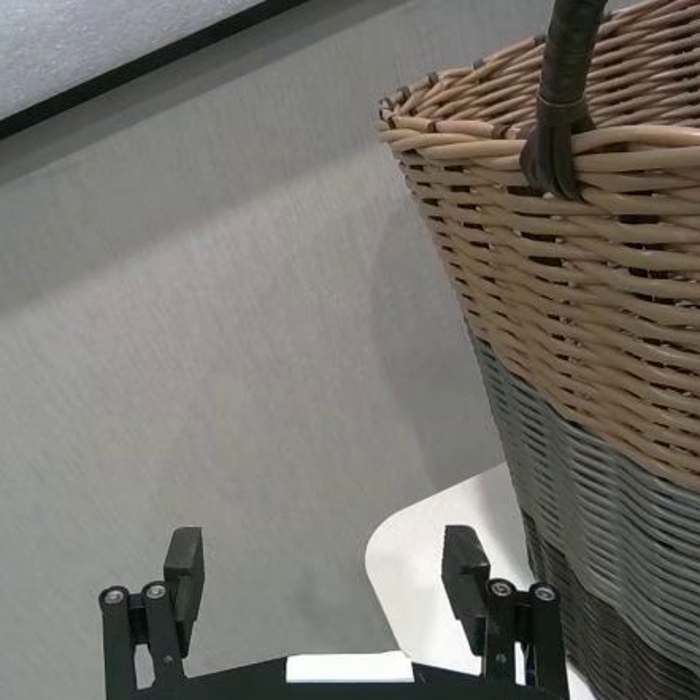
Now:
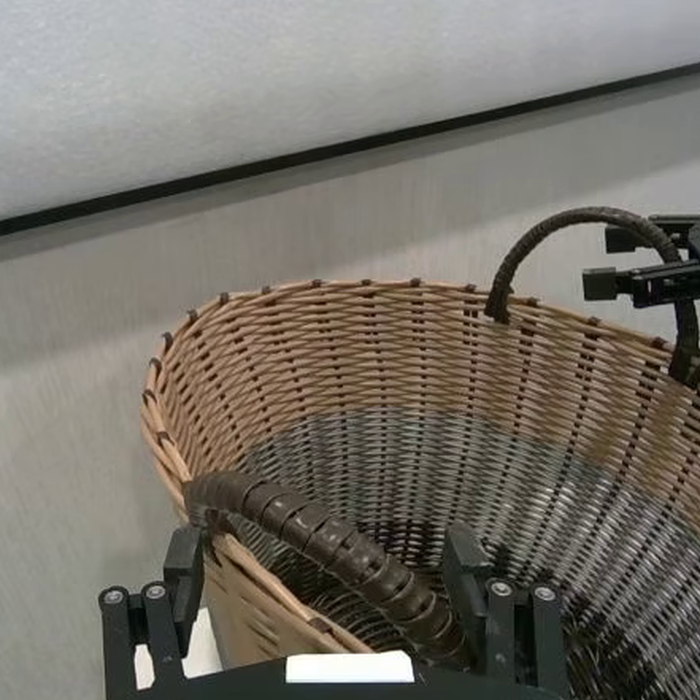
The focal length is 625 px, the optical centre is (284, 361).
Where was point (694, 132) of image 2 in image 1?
out of view
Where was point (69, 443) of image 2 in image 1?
[311, 283]
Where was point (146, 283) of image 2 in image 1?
[371, 90]
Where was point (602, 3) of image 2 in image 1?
out of view
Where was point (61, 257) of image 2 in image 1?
[282, 71]
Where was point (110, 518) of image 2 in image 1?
[360, 369]
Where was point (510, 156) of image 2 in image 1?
out of view
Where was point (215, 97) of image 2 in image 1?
out of view
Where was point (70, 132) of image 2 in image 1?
out of view
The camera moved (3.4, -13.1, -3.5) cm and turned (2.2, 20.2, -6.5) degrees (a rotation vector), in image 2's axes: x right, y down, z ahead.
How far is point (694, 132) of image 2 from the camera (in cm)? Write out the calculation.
Same point in image 1: out of view, so can't triangulate
Estimated depth ~ 82.0 cm
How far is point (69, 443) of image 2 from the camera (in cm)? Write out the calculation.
Same point in image 1: (311, 283)
Lens distortion: small
Without the rotation = (311, 283) rotated by (-2.2, -20.2, 6.5) degrees = (93, 295)
Shift in y = 295 - 443 = -148 px
Pixels from centre = 295 - 361 = -66 px
Depth = (focal length * move down - pixels from centre * move ahead) / shift = (625 * (-13.1) - (-66) * (-3.5)) / (-148) = (-8187.5 - 231) / (-148) = -8418.5 / (-148) = 56.9 cm
